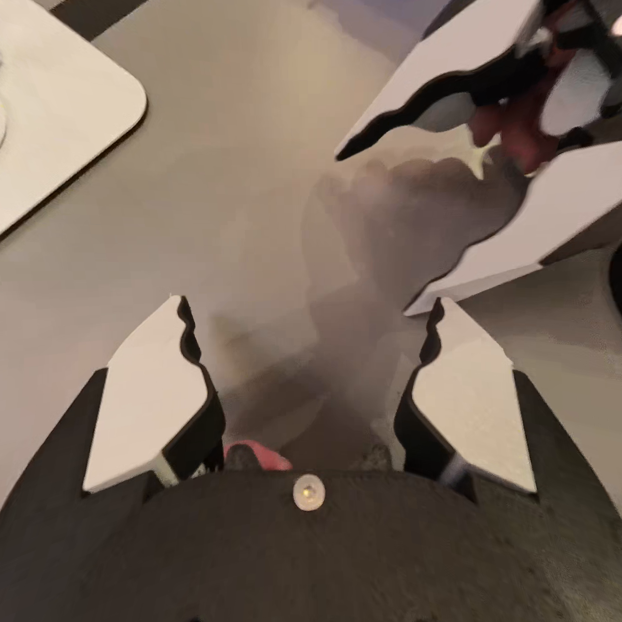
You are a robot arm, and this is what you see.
**Question:** Measured from the camera, is point (271, 617) farther than the white rounded board near (60, 111)?
**Answer:** no

**Question:** Measured from the camera, is point (18, 340) farther than point (331, 45)?
**Answer:** no

**Question:** Measured from the camera, is point (63, 490) farther than point (128, 223)?
**Answer:** no

**Question:** Measured from the camera, is point (451, 324) farther than the bare grey table near (235, 151)?
**Answer:** no

